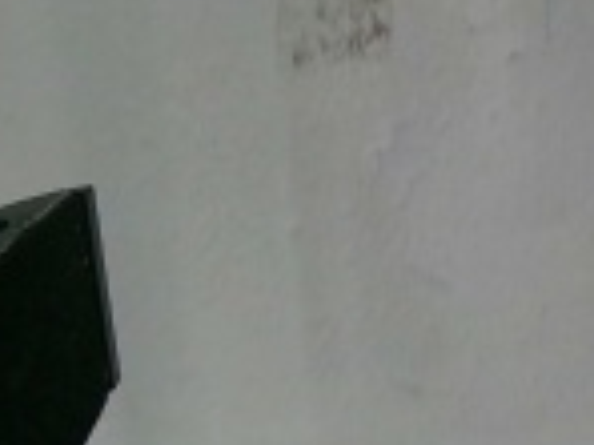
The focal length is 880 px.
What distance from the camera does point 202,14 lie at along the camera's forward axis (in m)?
0.184

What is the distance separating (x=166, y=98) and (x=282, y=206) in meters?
0.034

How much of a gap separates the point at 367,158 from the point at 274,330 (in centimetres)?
4.6

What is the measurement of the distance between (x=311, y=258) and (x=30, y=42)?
7.5cm

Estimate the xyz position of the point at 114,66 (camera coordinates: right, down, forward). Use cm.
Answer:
(-3.8, -3.3, 18.9)

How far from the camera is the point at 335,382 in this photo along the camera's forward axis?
0.683 feet

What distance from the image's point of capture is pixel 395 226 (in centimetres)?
19.5

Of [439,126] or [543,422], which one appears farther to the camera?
[543,422]

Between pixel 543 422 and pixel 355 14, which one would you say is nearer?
pixel 355 14

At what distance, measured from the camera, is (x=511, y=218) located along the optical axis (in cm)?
19.2

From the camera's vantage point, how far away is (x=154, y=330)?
0.208 metres

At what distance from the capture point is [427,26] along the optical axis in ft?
0.592

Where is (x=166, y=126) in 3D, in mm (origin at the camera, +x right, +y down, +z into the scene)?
(-27, -21, 192)

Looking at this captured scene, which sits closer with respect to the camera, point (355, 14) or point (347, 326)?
point (355, 14)

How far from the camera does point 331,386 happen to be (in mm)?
208

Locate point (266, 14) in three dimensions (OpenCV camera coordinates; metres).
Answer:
(-0.006, -0.044, 0.183)

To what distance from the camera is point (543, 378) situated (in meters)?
0.203

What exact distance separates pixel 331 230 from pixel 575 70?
2.53 inches

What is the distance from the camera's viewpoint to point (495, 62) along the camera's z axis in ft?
0.595

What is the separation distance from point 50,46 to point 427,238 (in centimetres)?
9.0
